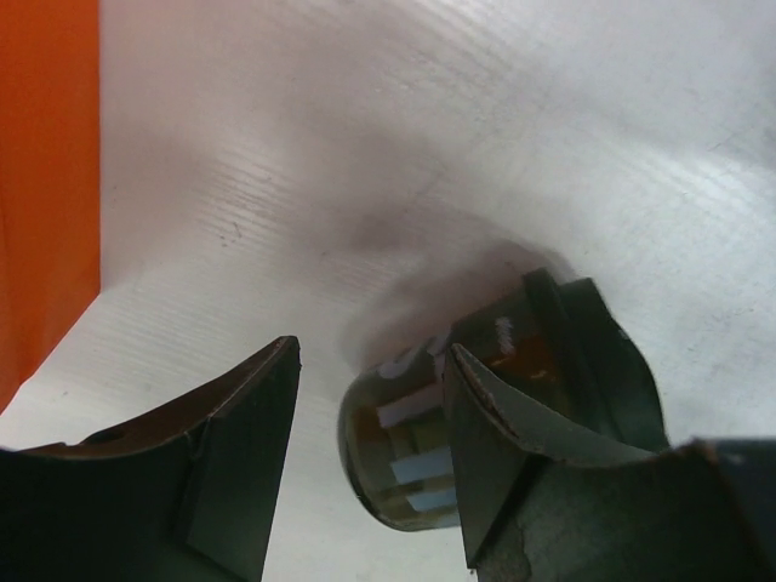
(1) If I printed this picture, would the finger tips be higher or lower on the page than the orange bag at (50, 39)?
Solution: In the picture, the finger tips appear lower than the orange bag at (50, 39).
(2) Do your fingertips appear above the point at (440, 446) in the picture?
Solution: Yes.
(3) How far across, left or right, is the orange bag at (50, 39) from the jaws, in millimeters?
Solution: Best guess: 84 mm left.
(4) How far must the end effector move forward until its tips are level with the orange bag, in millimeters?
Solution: Looks like 49 mm.
